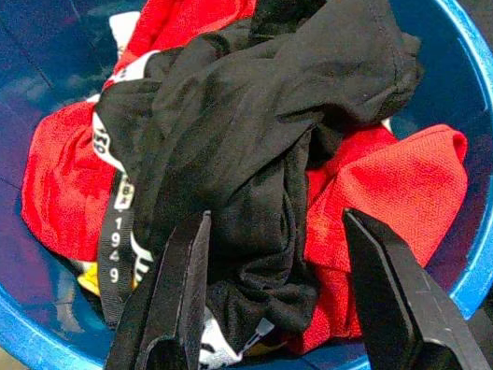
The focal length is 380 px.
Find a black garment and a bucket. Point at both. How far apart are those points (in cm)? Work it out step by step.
Black garment: pixel (214, 134), depth: about 15.1 cm
Bucket: pixel (25, 40), depth: about 23.5 cm
Offset in the image plane: about 14.1 cm
Depth offset = 23.5 - 15.1 = 8.4 cm
Total distance = sqrt(offset in the image plane^2 + depth offset^2) = sqrt(14.1^2 + 8.4^2) = 16.4 cm
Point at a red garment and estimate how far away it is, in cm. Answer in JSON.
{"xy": [409, 182], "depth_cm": 18.7}
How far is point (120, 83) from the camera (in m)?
0.214
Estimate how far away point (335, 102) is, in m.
0.166
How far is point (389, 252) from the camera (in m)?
0.086
